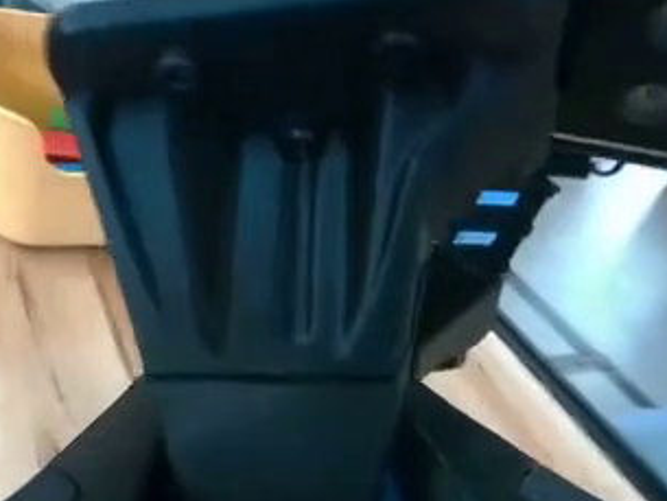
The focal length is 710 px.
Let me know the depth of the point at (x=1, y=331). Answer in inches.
11.5 in

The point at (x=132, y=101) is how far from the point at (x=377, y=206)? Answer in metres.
0.029 m

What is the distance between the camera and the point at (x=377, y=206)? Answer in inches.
3.0 in

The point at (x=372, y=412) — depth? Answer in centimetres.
7.5 cm

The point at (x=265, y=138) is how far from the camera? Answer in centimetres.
7.9 cm

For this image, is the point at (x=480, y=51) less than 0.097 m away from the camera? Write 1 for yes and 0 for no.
1

